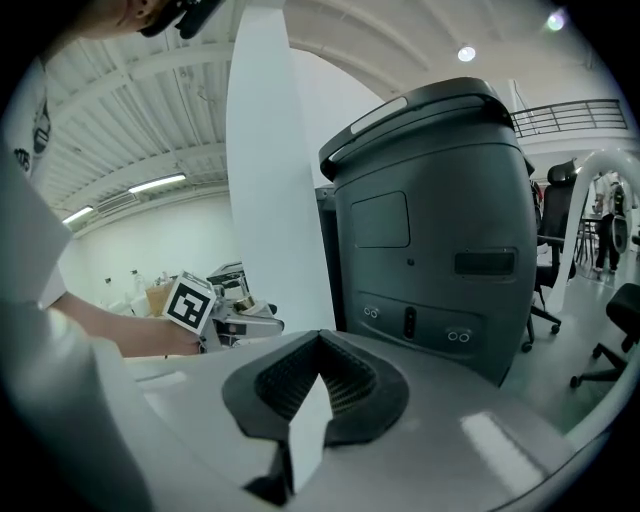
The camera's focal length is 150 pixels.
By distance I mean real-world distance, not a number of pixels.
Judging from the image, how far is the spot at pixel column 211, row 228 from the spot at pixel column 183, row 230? 65cm
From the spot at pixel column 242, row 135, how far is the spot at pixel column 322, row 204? 44cm
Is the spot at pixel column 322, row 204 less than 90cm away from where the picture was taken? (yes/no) yes
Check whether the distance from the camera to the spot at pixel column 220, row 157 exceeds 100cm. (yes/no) yes
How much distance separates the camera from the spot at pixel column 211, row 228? 284cm
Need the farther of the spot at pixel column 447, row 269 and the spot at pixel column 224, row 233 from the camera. the spot at pixel column 224, row 233
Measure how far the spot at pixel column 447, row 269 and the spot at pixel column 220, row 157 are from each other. 314cm
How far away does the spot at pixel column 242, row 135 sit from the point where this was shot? 31cm
